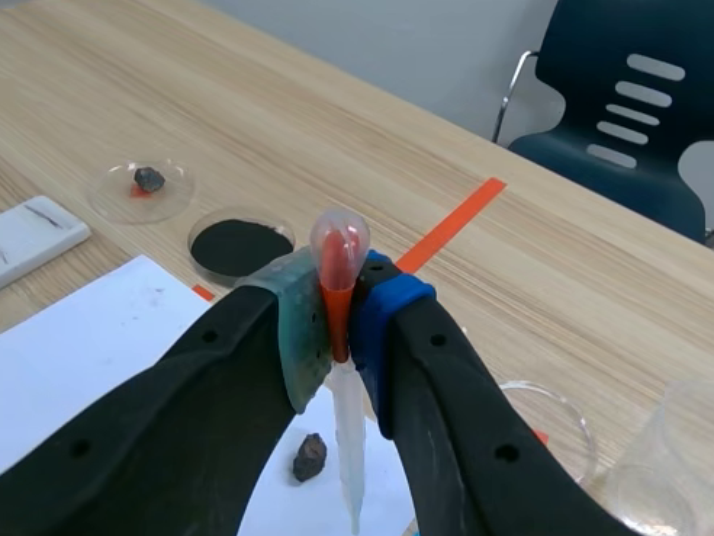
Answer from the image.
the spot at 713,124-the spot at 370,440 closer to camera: The spot at 370,440
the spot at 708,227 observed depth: 139.1 centimetres
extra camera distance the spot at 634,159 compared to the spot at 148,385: 111.8 centimetres
